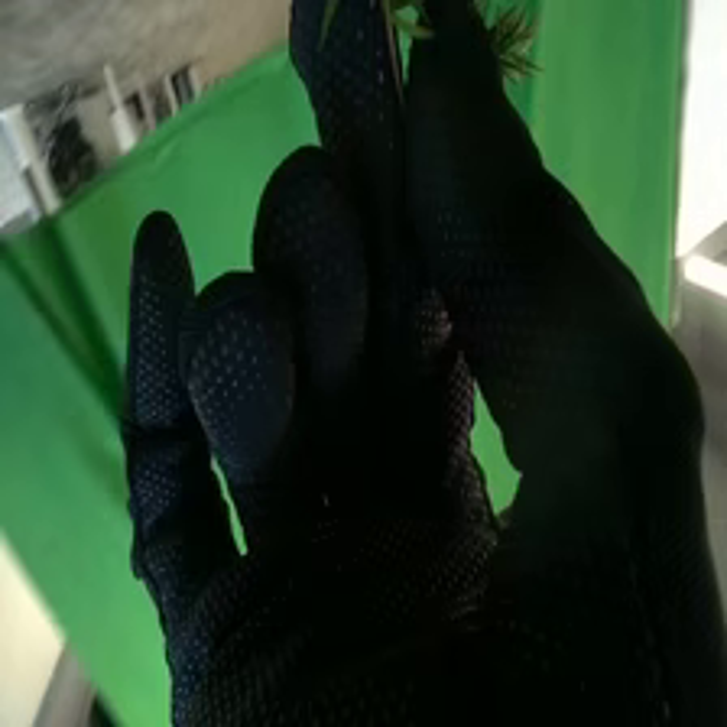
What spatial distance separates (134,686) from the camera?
1.076 metres

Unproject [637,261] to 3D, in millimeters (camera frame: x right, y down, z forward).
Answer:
(885, -183, 1187)

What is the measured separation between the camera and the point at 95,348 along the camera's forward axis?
0.846 meters

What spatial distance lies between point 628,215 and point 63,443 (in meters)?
1.602

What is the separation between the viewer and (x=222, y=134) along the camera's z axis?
0.849m

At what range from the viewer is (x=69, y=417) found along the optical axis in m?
0.854

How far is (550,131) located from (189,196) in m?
0.927

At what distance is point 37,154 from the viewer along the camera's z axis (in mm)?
3630

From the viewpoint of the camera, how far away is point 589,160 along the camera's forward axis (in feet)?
3.430

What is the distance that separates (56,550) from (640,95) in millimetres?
1708

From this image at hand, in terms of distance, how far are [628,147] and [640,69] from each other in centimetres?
11.8

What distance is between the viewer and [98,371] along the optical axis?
0.855m

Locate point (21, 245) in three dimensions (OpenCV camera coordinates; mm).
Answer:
(-698, -132, 736)

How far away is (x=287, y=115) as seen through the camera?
86.9 centimetres

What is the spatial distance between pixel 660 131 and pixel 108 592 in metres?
1.728

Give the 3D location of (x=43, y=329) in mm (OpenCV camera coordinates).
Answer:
(-695, -38, 782)

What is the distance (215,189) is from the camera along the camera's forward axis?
869 mm

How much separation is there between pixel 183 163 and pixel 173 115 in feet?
0.198
